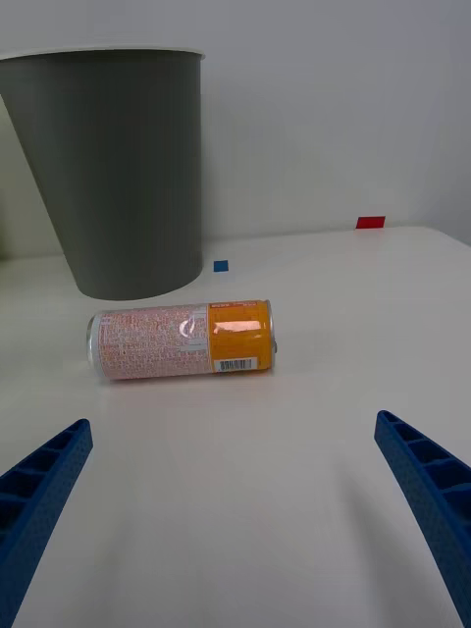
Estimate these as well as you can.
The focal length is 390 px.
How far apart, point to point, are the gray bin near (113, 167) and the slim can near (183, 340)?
I get 185 mm.
